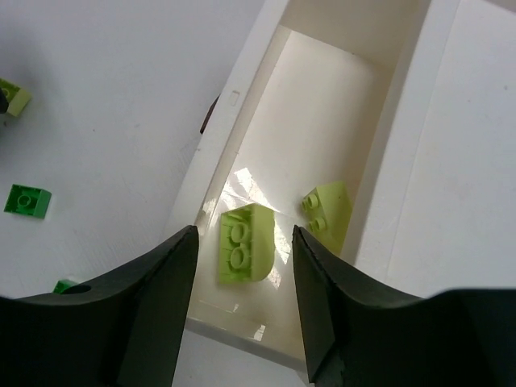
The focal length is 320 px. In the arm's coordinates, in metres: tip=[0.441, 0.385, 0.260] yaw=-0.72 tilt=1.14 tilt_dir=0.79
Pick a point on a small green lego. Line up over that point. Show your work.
Small green lego: pixel (246, 249)
Going straight down, the gripper lands at: (237, 243)
Gap right in the image ≈ 0.005 m
Gap up in the image ≈ -0.003 m
Image right, in the arm's axes = (cos(yaw), sin(yaw)) = (cos(-0.72), sin(-0.72)) = (0.752, -0.659)
Image up, in the arm's axes = (-sin(yaw), cos(yaw)) = (0.659, 0.752)
Move = gap right × image right + gap up × image up = 0.005 × (0.752, -0.659) + (-0.003) × (0.659, 0.752) = (0.002, -0.006) m
New position = tip + move = (0.441, 0.385) + (0.002, -0.006) = (0.443, 0.379) m
Distance to move = √(0.002² + (-0.006)²) = 0.006 m
Lined up already (within 0.02 m)? 0.006 < 0.02, so yes
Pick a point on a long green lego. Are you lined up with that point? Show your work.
Long green lego: pixel (18, 97)
Going straight down, the gripper lands at: (237, 243)
Gap right in the image ≈ -0.249 m
Gap up in the image ≈ 0.182 m
Image right, in the arm's axes = (cos(yaw), sin(yaw)) = (cos(-0.72), sin(-0.72)) = (0.752, -0.659)
Image up, in the arm's axes = (-sin(yaw), cos(yaw)) = (0.659, 0.752)
Move = gap right × image right + gap up × image up = -0.249 × (0.752, -0.659) + 0.182 × (0.659, 0.752) = (-0.067, 0.301) m
New position = tip + move = (0.441, 0.385) + (-0.067, 0.301) = (0.374, 0.686) m
Distance to move = √((-0.067)² + 0.301²) = 0.308 m
Lined up (within 0.02 m)? 0.308 ≥ 0.02, so no
